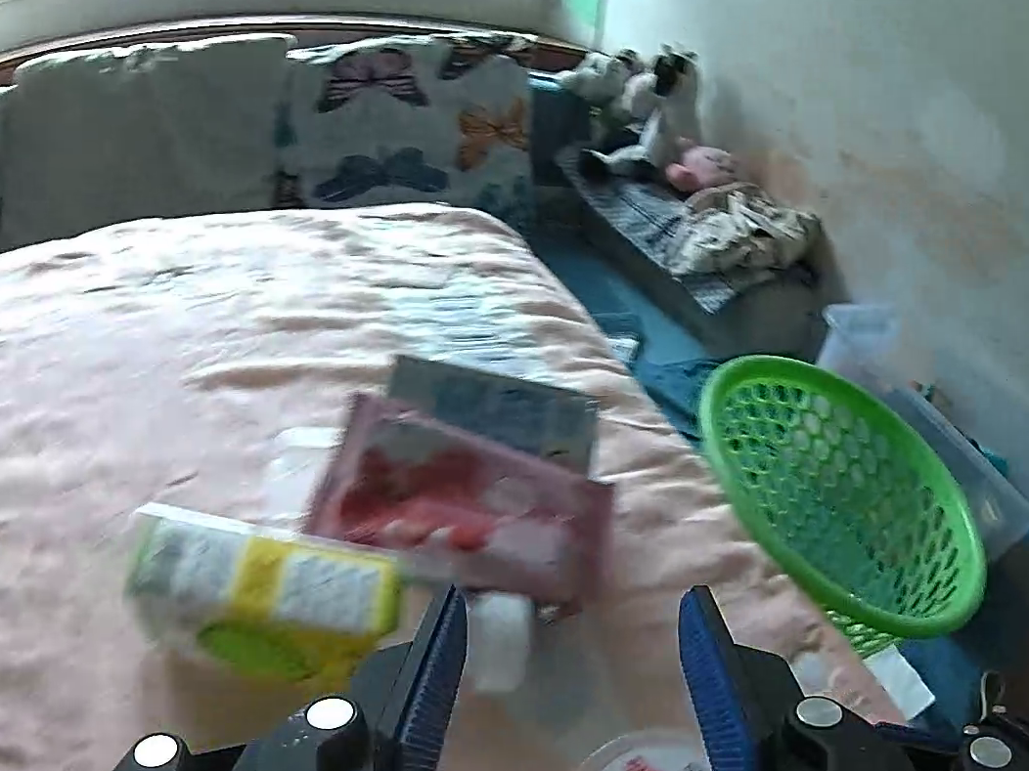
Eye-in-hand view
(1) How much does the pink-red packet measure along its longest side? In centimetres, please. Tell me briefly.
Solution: I'd guess 12.5 centimetres.
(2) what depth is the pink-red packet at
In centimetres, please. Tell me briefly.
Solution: 24.9 centimetres.
